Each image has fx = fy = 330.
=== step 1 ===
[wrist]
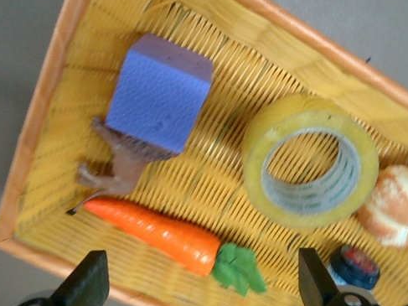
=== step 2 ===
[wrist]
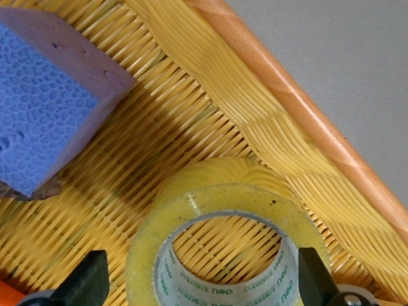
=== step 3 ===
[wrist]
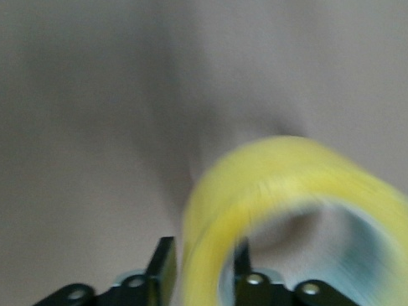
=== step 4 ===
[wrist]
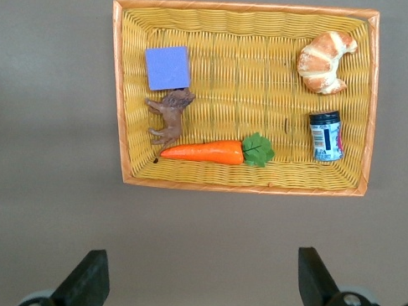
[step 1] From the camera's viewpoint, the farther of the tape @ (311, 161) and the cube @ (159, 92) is the tape.
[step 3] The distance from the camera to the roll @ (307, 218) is 21.3 centimetres.
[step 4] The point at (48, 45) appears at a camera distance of 55.8 centimetres.
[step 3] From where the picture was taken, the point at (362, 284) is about 17.5 centimetres away.
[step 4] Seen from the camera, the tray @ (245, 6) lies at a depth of 44.8 centimetres.
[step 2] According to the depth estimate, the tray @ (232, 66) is 14.0 centimetres from the camera.
